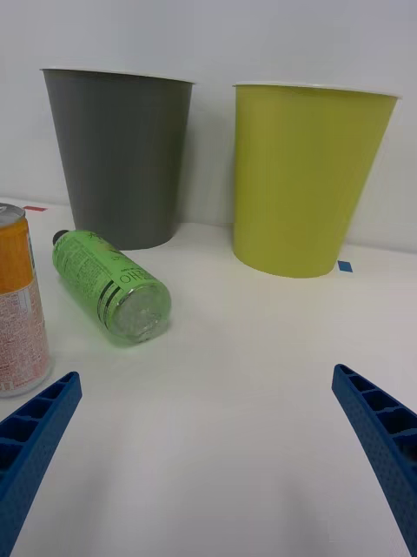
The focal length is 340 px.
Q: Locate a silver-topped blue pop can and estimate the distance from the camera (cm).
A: I can't find the silver-topped blue pop can in this picture.
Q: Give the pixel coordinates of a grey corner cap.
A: I don't see a grey corner cap.
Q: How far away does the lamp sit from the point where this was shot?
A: This image doesn't seem to have a lamp in it.
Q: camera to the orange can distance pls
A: 22.1 centimetres
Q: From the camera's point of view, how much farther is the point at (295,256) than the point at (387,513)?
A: 25.5 centimetres
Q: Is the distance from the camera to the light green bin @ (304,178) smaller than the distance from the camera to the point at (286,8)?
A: Yes
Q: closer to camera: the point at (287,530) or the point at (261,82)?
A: The point at (287,530)
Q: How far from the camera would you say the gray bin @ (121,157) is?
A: 44.0 centimetres
